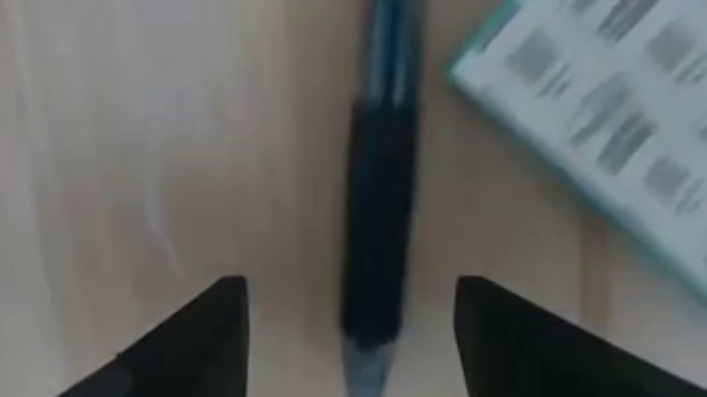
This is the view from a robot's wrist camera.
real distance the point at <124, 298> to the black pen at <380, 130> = 5.4cm.
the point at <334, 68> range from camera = 10.7cm.
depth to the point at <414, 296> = 11.5cm.
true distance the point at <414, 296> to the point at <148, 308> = 4.7cm.
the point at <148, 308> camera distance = 11.2cm.
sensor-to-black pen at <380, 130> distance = 10.3cm.
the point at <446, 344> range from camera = 11.7cm.
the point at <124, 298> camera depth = 11.2cm.
